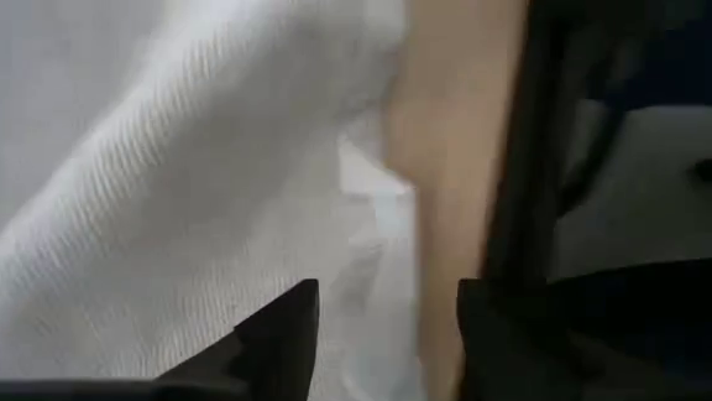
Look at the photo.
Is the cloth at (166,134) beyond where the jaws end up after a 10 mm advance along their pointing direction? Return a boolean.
True
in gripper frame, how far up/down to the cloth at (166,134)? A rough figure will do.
It's 4 cm up.
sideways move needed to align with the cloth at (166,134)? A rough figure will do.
6 cm left or so.
